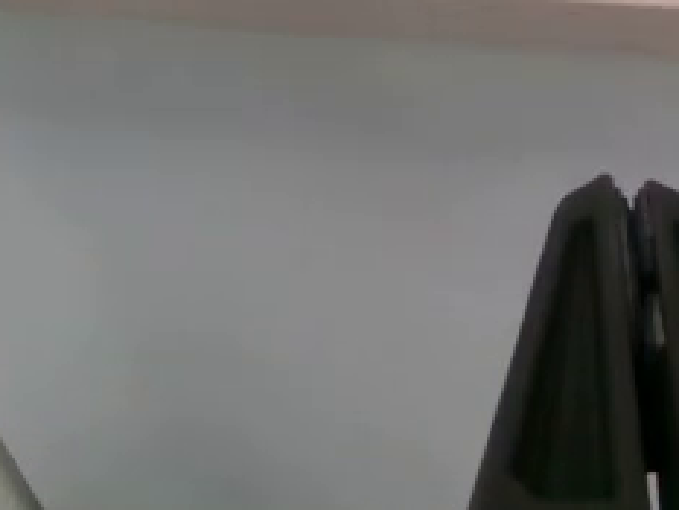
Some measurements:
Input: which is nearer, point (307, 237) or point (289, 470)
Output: point (307, 237)
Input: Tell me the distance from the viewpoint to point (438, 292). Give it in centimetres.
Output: 40.4 cm
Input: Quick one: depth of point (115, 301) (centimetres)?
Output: 47.4 cm
